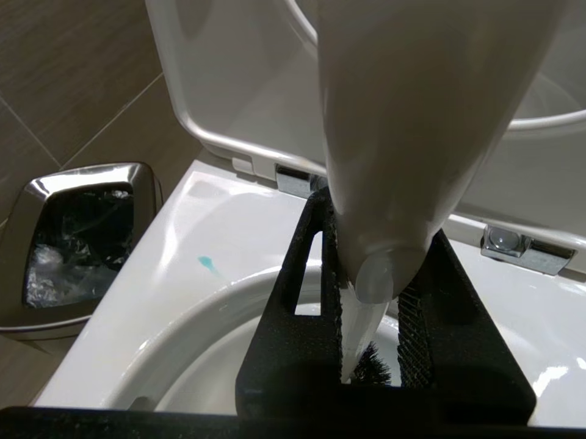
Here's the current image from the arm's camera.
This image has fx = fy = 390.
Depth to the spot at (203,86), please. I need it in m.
Looks like 0.294 m.
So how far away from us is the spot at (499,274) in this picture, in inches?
It's roughly 11.1 in from the lens.
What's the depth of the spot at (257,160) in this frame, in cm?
Roughly 32.7 cm from the viewpoint.
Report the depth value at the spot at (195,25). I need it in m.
About 0.257 m from the camera.
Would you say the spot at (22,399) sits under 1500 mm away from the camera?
yes
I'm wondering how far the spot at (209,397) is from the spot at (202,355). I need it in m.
Straight line: 0.043 m.
